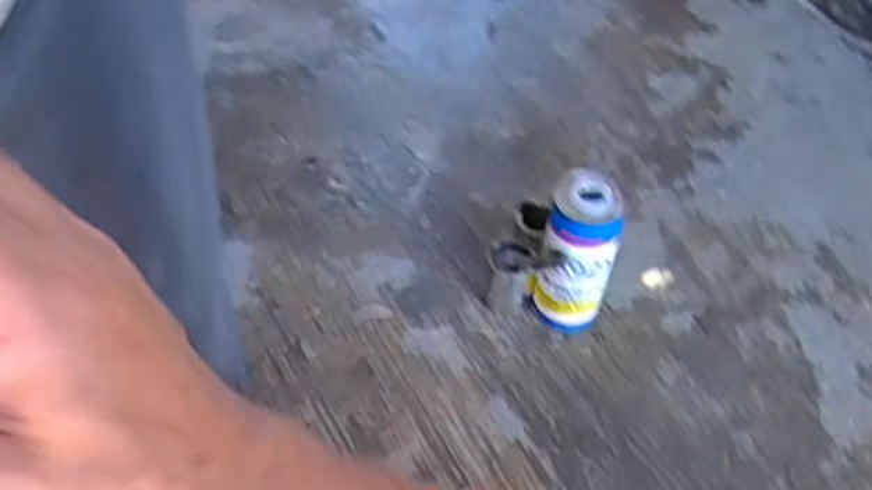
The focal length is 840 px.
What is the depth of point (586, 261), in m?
0.966
